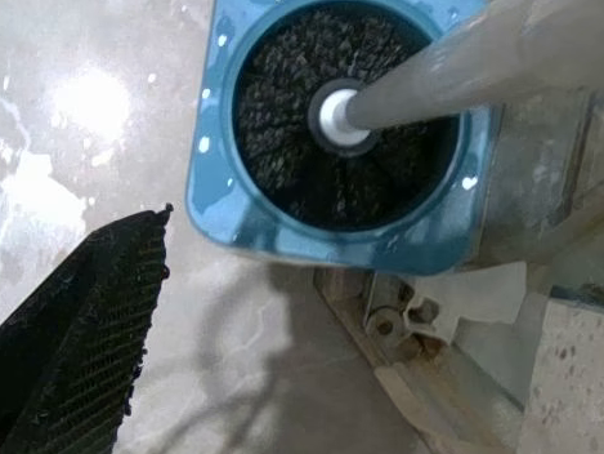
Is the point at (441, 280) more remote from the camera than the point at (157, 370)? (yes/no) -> no
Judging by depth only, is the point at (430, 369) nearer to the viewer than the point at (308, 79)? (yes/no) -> no
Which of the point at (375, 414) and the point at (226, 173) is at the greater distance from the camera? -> The point at (375, 414), it's more distant.
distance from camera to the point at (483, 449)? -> 27.8 cm from the camera.
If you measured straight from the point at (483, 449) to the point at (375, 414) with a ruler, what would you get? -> I'd say 20.4 cm.
